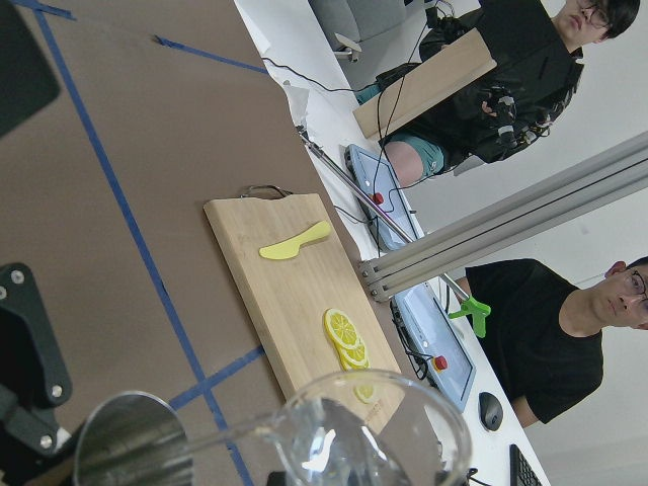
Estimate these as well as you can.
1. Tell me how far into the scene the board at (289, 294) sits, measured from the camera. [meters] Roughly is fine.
0.55 m, roughly.
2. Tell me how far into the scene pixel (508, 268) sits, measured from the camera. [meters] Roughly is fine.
1.48 m, roughly.
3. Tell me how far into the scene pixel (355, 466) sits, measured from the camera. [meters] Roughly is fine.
0.21 m, roughly.
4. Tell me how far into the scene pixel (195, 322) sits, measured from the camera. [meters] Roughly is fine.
0.45 m, roughly.
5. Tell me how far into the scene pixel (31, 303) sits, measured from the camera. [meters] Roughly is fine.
0.17 m, roughly.
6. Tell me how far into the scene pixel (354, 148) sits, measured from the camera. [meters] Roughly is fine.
1.19 m, roughly.
